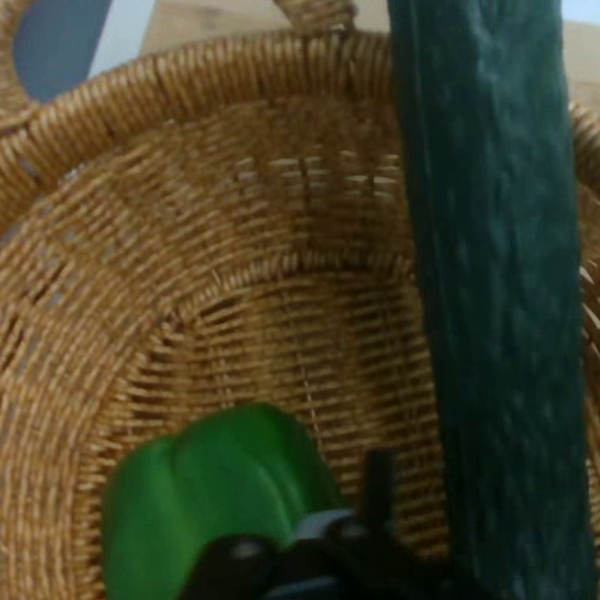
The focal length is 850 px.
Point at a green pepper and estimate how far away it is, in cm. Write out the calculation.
Position in the image: (245, 471)
Opposite edges: (105, 585), (301, 427)
Size in pixels = √((301 - 105)² + (585 - 427)²) = 252 px
True size ≈ 6.8 cm
Distance = focal length × true size / size in pixels = 850 × 6.8 / 252 = 22.9 cm
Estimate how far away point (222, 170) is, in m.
0.256
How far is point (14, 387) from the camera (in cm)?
25.7
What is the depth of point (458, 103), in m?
0.167
